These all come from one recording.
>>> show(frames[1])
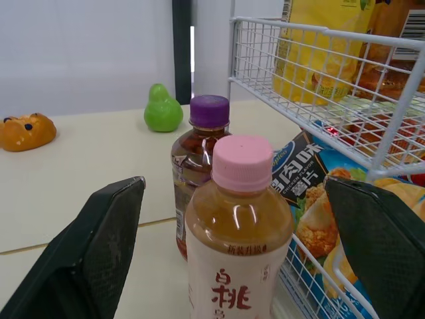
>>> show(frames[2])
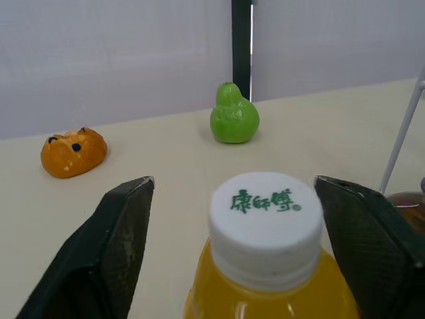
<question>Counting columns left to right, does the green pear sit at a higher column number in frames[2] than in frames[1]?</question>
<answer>yes</answer>
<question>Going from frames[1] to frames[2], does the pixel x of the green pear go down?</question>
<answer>no</answer>
